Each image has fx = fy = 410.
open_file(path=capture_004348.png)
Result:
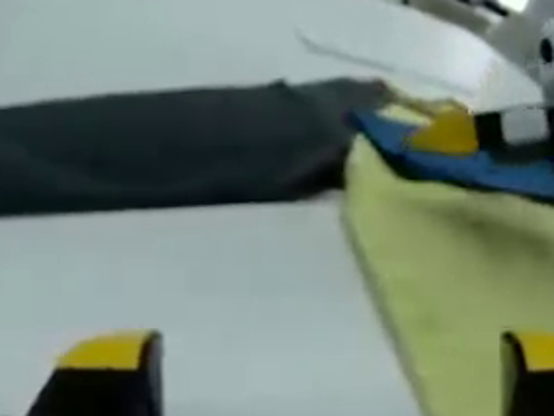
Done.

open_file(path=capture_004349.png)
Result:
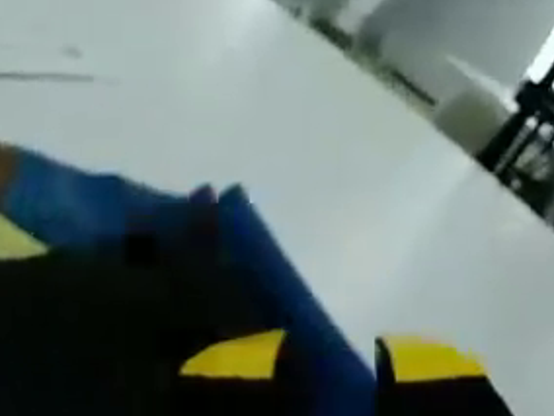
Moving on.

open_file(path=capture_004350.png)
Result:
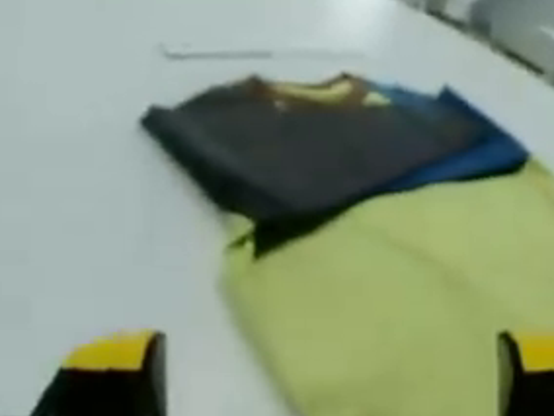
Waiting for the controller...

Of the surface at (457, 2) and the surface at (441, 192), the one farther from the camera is the surface at (457, 2).
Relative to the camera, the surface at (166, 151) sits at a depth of 28 centimetres.
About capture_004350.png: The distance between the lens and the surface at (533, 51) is 370 centimetres.
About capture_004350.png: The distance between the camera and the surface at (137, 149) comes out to 28 centimetres.
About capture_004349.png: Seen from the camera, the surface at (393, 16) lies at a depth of 418 centimetres.
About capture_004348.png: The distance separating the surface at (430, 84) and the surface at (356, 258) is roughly 40 centimetres.
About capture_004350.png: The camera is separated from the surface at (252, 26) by 54 centimetres.
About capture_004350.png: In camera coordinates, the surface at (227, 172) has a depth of 25 centimetres.
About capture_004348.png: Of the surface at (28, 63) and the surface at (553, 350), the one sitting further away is the surface at (28, 63).
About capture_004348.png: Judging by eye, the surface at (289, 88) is 36 centimetres from the camera.
